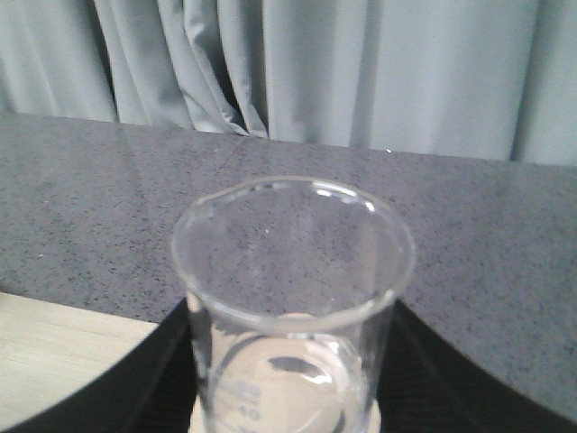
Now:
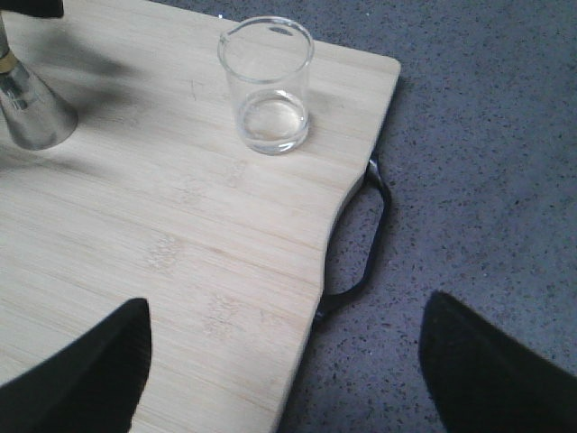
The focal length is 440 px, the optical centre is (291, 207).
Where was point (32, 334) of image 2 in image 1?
out of view
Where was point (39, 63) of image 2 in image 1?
out of view
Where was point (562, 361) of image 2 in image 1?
out of view
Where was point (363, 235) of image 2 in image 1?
out of view
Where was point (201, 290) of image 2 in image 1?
out of view
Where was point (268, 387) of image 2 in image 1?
out of view
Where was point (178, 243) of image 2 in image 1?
out of view
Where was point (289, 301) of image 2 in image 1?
out of view
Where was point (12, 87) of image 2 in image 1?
out of view
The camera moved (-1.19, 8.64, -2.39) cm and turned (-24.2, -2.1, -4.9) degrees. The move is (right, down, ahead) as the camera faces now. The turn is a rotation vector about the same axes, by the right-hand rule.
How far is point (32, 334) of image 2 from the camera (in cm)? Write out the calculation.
In image 1: out of view, so can't triangulate
Depth by eye ≈ 21.0 cm
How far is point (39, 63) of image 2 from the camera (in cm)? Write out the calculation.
In image 1: out of view, so can't triangulate
Depth by eye ≈ 30.7 cm
